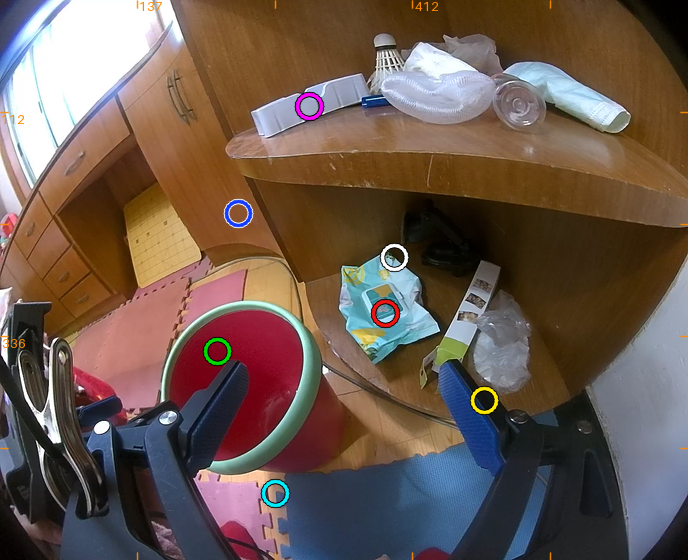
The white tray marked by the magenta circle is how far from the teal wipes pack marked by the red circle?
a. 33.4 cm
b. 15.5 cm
a. 33.4 cm
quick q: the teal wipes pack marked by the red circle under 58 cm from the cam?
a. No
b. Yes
b. Yes
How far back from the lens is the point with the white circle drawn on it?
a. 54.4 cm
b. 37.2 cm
a. 54.4 cm
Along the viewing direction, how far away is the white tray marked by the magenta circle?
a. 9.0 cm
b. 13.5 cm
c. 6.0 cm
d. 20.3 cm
d. 20.3 cm
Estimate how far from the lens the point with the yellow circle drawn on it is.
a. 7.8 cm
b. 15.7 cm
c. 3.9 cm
a. 7.8 cm
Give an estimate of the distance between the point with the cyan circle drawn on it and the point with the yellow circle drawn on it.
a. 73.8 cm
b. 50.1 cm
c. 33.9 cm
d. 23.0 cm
b. 50.1 cm
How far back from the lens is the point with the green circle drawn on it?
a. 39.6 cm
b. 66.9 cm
a. 39.6 cm
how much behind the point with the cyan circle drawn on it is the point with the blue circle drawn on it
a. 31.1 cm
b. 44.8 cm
a. 31.1 cm
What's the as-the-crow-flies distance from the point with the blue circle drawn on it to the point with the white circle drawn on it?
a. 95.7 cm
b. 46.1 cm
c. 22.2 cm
b. 46.1 cm
